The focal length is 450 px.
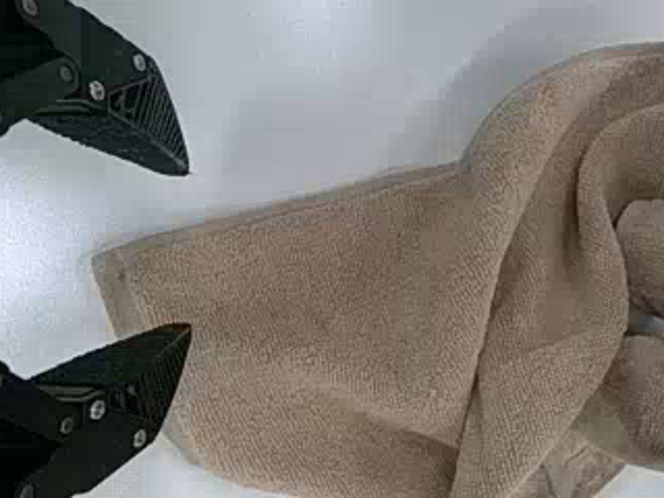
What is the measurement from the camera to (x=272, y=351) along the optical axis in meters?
0.226

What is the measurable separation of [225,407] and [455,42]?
23.9 cm

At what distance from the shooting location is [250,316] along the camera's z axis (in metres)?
0.226

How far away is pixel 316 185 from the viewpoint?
0.794 ft

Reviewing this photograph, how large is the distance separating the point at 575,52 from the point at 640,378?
198 millimetres

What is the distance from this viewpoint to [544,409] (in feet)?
0.667

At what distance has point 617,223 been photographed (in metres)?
0.252

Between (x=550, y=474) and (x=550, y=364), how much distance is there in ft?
0.296

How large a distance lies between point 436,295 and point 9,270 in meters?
0.202

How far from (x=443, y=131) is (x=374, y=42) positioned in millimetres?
63

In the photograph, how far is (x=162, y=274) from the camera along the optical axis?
21.8cm

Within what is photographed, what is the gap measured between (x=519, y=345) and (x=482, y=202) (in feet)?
0.241

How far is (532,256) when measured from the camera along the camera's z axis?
0.236 metres

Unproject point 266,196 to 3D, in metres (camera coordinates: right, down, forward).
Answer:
(-0.034, -0.028, 0.238)

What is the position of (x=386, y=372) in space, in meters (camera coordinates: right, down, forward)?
(0.027, 0.061, 0.222)

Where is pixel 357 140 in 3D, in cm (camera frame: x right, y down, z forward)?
(1.5, -6.0, 24.7)

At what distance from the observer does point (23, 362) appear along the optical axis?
21.6 cm

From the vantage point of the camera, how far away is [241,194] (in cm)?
23.7
